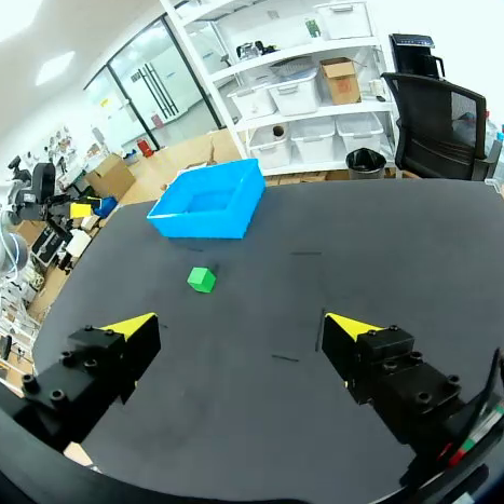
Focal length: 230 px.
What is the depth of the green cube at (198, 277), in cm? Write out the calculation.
True span ≈ 4.4 cm
Edge pixels: (190, 273), (214, 285)
Span in pixels = √((214 − 190)² + (285 − 273)²) = 27 px
Depth = focal length × true span ÷ span in pixels = 230 × 4.4 ÷ 27 = 37.5 cm
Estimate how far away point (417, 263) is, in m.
0.253
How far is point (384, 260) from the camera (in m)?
0.280
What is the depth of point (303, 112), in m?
1.186
